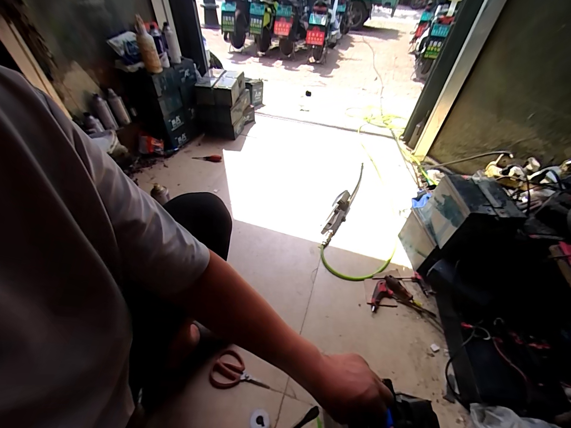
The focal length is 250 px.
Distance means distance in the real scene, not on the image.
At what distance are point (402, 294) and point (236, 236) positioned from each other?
25.53 inches

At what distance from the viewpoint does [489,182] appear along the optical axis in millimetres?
784

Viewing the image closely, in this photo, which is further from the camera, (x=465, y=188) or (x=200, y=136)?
(x=200, y=136)

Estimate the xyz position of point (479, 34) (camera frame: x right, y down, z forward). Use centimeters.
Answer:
(86.1, -79.8, 110.8)

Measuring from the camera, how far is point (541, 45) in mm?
888

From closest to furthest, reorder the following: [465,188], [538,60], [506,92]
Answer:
[465,188] < [538,60] < [506,92]

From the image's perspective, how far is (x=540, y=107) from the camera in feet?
3.06

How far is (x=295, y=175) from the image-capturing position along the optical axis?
76.51 inches

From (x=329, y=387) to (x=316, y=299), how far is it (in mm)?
488

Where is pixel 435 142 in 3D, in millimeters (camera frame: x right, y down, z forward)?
(793, -379, 1319)

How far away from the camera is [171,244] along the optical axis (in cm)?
30.1

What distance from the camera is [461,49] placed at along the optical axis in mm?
1187

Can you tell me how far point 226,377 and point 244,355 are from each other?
0.235 ft

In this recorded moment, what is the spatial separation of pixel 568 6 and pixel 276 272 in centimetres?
130.2

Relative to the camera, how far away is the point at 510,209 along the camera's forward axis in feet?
2.29

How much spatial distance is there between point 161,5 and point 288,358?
5.268ft

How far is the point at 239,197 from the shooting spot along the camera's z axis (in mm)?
2018

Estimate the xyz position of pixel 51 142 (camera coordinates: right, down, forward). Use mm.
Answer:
(-179, -54, 191)

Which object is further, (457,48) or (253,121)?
(253,121)

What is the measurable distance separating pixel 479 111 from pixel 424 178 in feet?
1.19

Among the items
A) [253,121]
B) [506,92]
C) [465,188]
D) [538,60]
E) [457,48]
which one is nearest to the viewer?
[465,188]

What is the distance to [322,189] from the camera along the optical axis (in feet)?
6.35

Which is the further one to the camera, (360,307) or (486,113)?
(486,113)
